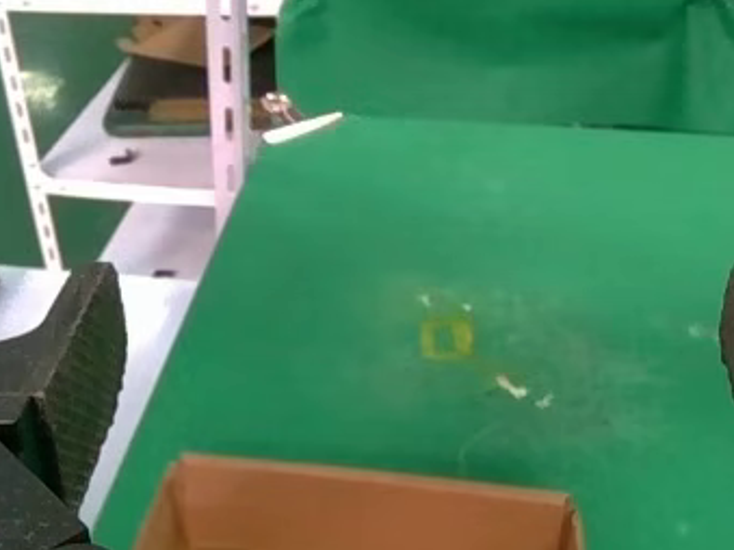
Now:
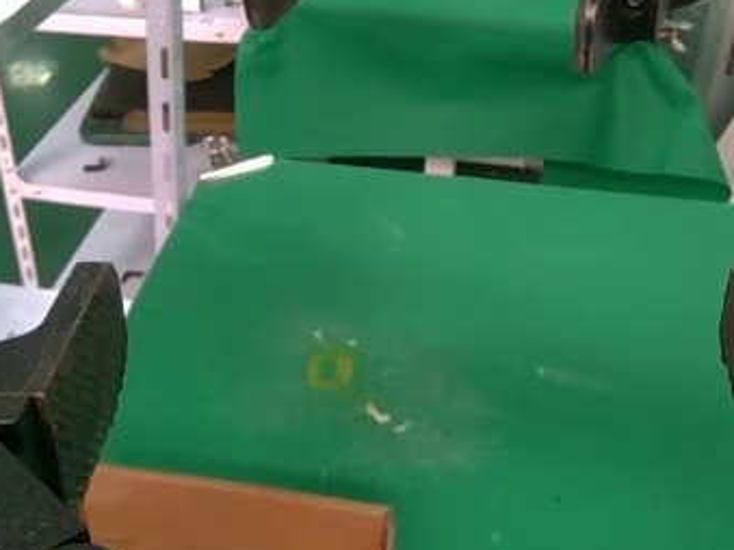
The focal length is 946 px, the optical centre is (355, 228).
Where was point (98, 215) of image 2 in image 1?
[127, 209]
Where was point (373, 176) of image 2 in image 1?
[457, 129]
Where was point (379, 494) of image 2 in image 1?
[538, 479]
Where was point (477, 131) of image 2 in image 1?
[544, 92]
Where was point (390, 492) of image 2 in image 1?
[548, 476]
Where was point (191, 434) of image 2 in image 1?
[294, 418]
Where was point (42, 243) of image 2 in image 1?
[67, 241]
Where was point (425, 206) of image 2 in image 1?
[523, 158]
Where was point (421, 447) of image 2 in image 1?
[571, 422]
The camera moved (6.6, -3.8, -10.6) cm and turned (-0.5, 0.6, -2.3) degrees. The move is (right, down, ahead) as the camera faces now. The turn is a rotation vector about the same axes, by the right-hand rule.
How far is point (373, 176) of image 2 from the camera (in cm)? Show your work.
Same point in image 1: (457, 129)
Lens distortion: small
Corrected for the turn = (457, 129) rotated by (0.5, -0.6, 2.3) degrees = (451, 125)
Disparity in x = 451 - 373 = 78 px
Pixels from centre = 451 - 355 = 96 px
Depth = (focal length × move right - pixels from centre × move ahead) / disparity = (946 × 6.6 - 96 × (-10.6)) / 78 = (6243.6 - (-1017.6)) / 78 = 7261.2 / 78 = 93.1 cm
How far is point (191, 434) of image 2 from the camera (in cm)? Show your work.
Same point in image 1: (294, 418)
Lens distortion: small
Corrected for the turn = (294, 418) rotated by (0.5, -0.6, 2.3) degrees = (277, 407)
Disparity in x = 277 - 191 = 86 px
Pixels from centre = 277 - 355 = -78 px
Depth = (focal length × move right - pixels from centre × move ahead) / disparity = (946 × 6.6 - (-78) × (-10.6)) / 86 = (6243.6 - 826.8) / 86 = 5416.8 / 86 = 63.0 cm
